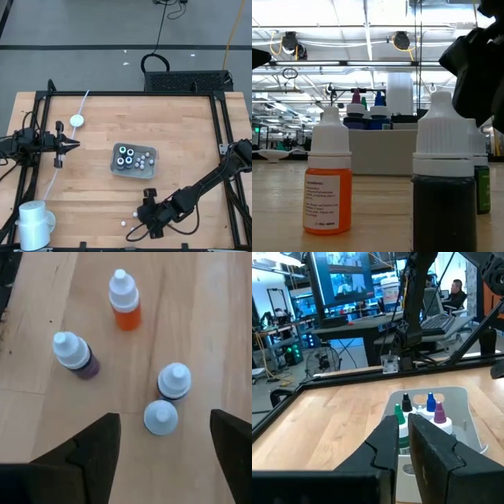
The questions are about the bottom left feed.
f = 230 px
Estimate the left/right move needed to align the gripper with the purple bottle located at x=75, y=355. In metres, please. Looks like 0.047 m to the left.
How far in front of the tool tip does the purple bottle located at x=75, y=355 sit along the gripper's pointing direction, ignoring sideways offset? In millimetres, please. Approximately 21 mm.
